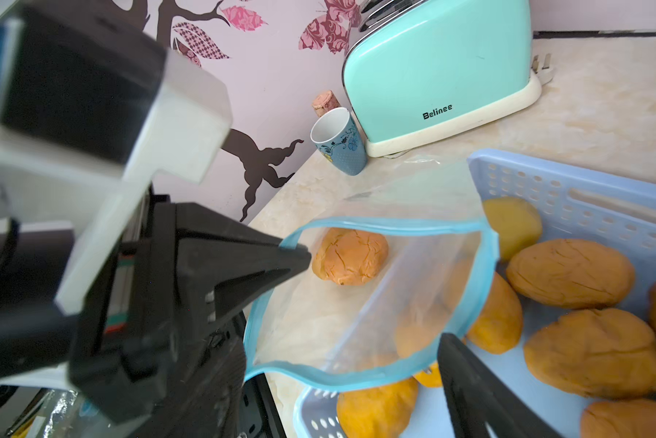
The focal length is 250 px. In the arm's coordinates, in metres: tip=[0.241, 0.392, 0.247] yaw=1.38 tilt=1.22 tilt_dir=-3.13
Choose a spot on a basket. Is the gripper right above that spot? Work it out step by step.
Basket: pixel (600, 180)
Where the gripper would land: (403, 380)
Error right in the picture ≈ 0.177 m
Error up in the picture ≈ 0.137 m
Picture right, in the arm's axes = (cos(yaw), sin(yaw)) = (cos(1.38), sin(1.38)) = (0.190, 0.982)
Picture up, in the arm's axes = (-sin(yaw), cos(yaw)) = (-0.982, 0.190)
Move = error right · picture right + error up · picture up = 0.177 · (0.190, 0.982) + 0.137 · (-0.982, 0.190) = (-0.101, 0.200) m
Target = tip + move = (0.241, 0.392) + (-0.101, 0.200) = (0.140, 0.592) m
Distance to move = √((-0.101)² + 0.200²) = 0.224 m
Lined up (within 0.02 m)? 0.224 ≥ 0.02, so no
